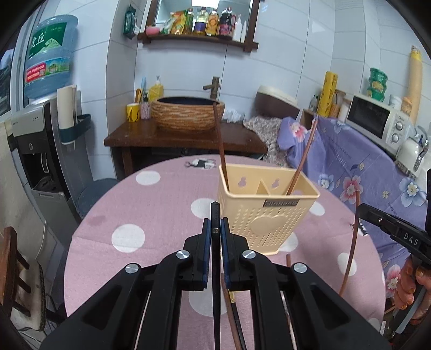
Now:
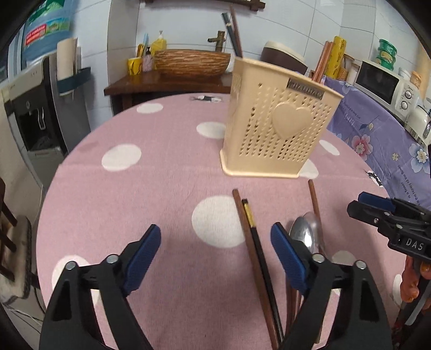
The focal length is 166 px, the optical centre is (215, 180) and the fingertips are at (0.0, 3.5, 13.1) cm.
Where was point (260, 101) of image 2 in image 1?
[240, 218]
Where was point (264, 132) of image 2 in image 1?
[244, 234]
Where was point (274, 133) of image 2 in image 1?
[253, 234]
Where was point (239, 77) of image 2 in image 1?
[223, 200]
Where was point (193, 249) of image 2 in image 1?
[190, 317]
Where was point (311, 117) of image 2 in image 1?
[286, 218]
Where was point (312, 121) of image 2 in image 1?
[287, 220]
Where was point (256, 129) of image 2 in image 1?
[237, 233]
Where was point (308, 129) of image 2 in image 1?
[283, 226]
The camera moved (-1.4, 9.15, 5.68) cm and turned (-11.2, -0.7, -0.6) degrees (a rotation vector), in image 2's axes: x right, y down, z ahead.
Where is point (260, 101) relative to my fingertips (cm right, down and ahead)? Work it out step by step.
Same point in image 1: (240, 218)
Lens distortion: too large to triangulate
Depth by eye ~ 15.5 cm
Right of the camera ~ 4.7 cm
Down from the camera ~ -8.4 cm
Offset = (right, down, depth) - fingertips = (4.7, -8.4, 15.5) - (0.0, 3.5, 13.1) = (4.7, -11.9, 2.4) cm
Would closing now pinch that exact spot? no
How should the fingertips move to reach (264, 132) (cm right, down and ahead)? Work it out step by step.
Same point in image 1: (244, 234)
Lens distortion: too large to triangulate
Depth by eye ~ 18.7 cm
Right of the camera ~ 5.8 cm
Down from the camera ~ -5.8 cm
Offset = (right, down, depth) - fingertips = (5.8, -5.8, 18.7) - (0.0, 3.5, 13.1) = (5.8, -9.3, 5.6) cm
Would closing now pinch that exact spot? no
